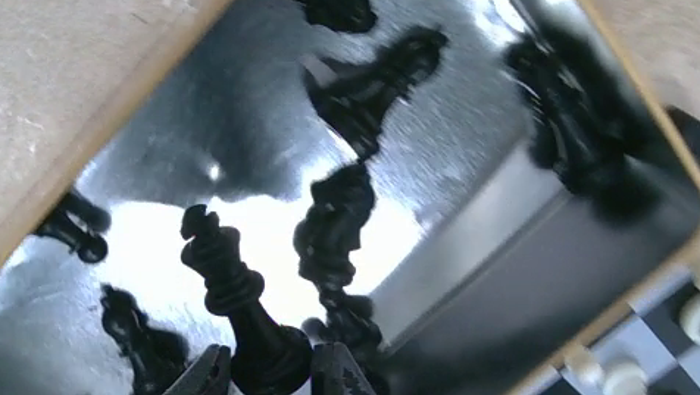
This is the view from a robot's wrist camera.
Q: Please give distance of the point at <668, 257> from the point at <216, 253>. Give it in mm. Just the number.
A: 107
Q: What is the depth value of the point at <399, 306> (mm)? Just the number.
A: 200
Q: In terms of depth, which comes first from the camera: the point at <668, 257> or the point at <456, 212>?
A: point at <668, 257>
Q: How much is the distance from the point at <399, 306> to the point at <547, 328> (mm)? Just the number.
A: 49
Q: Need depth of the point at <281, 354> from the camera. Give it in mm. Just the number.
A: 134
